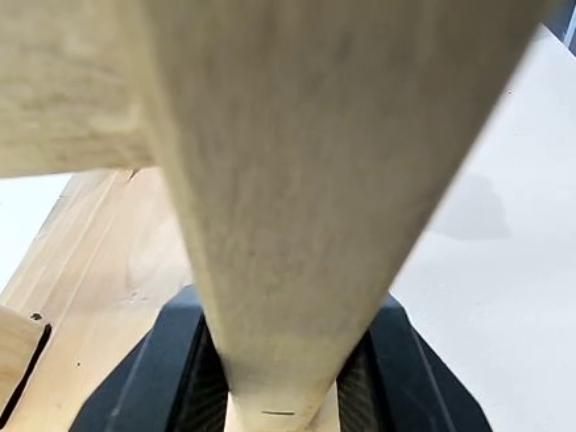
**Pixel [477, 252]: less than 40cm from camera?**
yes

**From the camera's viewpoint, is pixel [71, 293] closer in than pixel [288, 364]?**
no

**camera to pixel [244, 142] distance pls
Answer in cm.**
3.6cm

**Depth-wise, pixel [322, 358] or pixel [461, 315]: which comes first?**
pixel [322, 358]

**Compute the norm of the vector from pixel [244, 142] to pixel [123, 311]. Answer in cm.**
15.5cm

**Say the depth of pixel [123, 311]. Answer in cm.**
16.8cm

